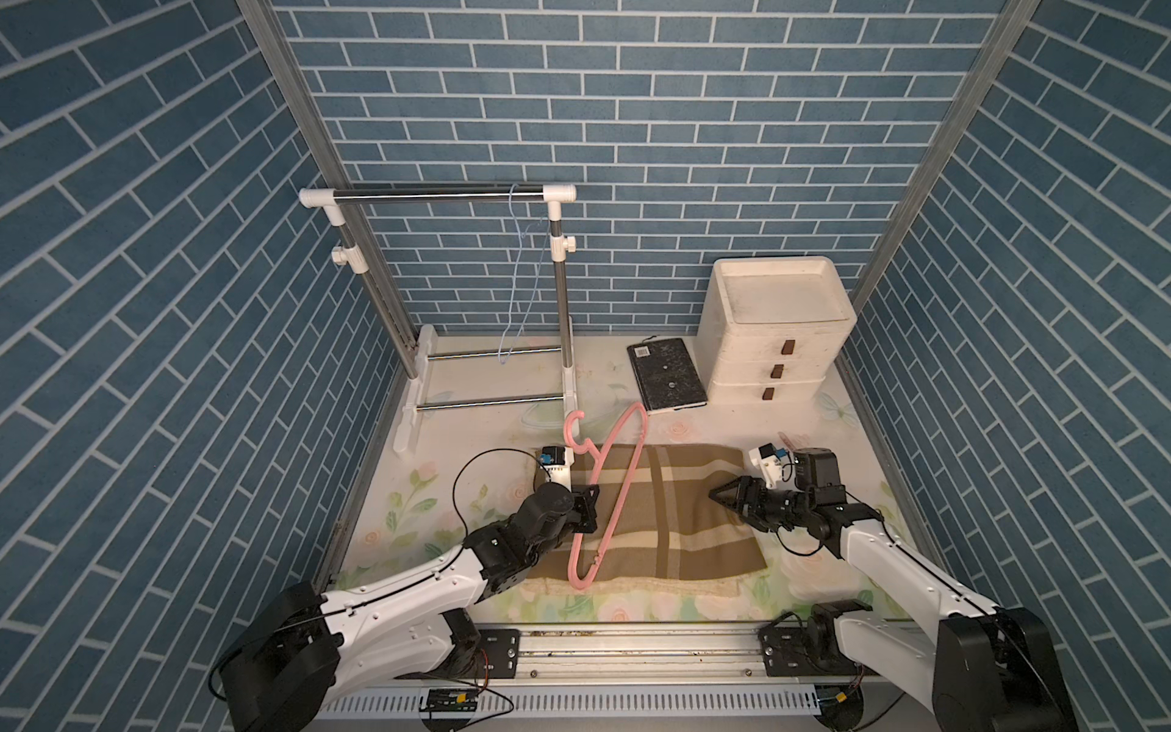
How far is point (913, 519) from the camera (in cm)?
95.7
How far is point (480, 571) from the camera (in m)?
0.565
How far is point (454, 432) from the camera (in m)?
1.039
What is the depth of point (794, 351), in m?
0.946
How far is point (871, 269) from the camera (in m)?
1.082
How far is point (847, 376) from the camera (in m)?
1.209
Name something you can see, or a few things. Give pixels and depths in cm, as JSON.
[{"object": "black notebook", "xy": [668, 377], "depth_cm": 111.2}, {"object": "metal clothes rack", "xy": [418, 352], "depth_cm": 114.2}, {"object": "white drawer cabinet", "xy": [768, 329], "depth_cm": 90.7}]
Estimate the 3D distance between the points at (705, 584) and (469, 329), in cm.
87.3
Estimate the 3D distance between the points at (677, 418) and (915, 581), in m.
0.609
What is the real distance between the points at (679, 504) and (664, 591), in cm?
16.1
